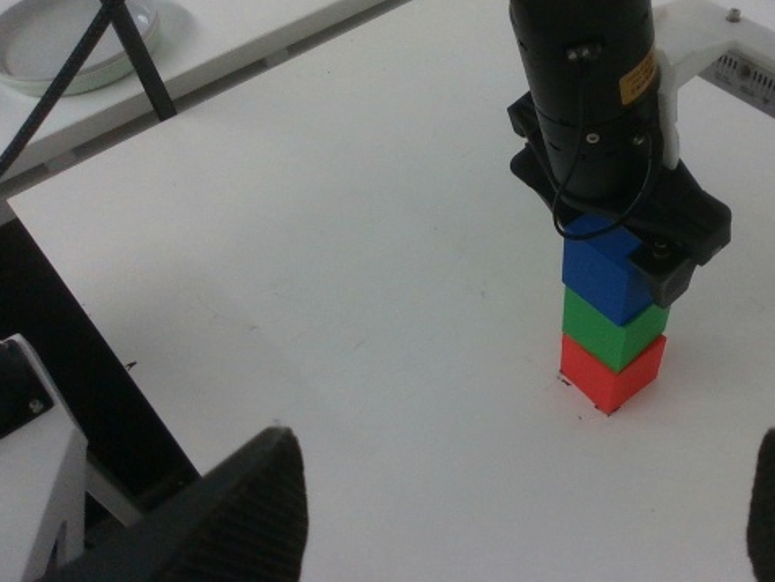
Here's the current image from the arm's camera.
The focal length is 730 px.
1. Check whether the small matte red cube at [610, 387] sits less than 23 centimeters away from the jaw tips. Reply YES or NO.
NO
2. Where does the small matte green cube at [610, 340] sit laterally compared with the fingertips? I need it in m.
0.066 to the right
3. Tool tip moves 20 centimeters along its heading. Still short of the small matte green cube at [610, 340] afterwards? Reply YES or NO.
YES
